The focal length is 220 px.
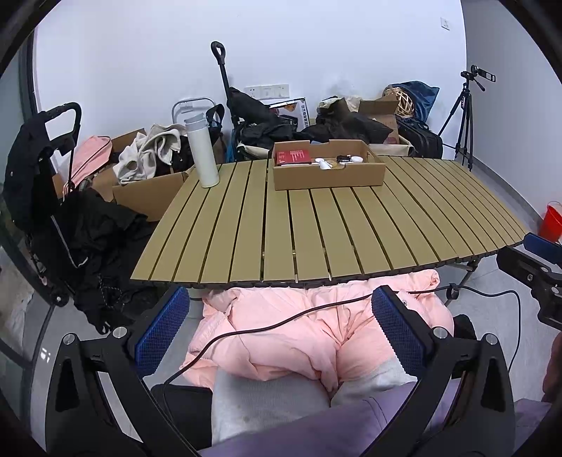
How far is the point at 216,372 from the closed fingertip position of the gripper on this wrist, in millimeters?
198

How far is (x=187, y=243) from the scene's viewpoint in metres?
0.45

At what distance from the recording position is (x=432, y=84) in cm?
93.5

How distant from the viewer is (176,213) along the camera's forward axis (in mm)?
541

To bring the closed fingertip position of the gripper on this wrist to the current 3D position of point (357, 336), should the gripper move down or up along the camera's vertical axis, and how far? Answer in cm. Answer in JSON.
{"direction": "down", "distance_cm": 11.5}

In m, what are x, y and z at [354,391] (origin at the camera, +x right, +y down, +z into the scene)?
(0.100, 0.220, 0.209)

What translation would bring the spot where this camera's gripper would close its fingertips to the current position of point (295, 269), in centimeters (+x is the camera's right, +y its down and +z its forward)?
(2.8, 4.5, 24.2)

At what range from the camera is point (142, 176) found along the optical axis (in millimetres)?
756

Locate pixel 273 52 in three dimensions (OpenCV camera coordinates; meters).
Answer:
(-0.030, -0.941, 0.923)

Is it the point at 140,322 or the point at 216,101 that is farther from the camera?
the point at 216,101

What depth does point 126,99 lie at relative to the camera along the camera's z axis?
0.98 m

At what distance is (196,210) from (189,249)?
0.477 ft

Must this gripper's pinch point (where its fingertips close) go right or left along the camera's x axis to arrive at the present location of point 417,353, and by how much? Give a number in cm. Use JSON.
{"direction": "right", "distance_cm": 5.0}

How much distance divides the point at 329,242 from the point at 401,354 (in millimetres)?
353

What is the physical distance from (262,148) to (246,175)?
253mm

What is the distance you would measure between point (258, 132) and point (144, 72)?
94.0cm

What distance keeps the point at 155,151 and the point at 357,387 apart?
93.8cm

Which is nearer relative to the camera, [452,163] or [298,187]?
[298,187]

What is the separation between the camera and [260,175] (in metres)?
0.66

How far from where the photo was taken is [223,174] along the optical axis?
2.276 feet

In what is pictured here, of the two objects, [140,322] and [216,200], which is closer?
[140,322]

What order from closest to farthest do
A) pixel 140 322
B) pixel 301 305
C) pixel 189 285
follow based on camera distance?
pixel 140 322 < pixel 301 305 < pixel 189 285

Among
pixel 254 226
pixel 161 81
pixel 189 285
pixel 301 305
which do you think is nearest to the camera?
pixel 301 305

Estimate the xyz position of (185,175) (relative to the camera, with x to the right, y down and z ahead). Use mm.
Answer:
(-345, -177, 735)

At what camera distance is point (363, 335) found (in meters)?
0.24

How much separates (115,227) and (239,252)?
0.55 meters

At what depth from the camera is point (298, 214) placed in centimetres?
49.0
